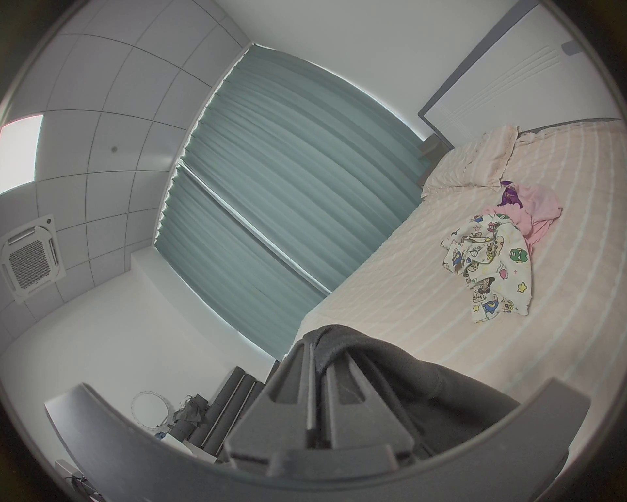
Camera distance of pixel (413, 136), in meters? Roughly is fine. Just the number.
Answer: 1.2
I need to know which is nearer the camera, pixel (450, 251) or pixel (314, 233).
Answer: pixel (450, 251)
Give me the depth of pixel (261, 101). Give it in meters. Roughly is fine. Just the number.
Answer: 1.4
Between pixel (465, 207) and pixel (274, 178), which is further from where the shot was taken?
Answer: pixel (274, 178)
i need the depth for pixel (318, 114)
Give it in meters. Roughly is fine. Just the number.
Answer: 1.4
